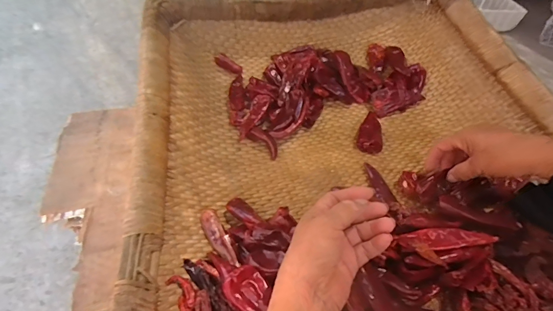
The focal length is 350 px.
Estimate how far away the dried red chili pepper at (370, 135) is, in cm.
55.5
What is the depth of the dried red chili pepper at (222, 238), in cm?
41.5
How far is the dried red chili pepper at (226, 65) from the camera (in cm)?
61.5
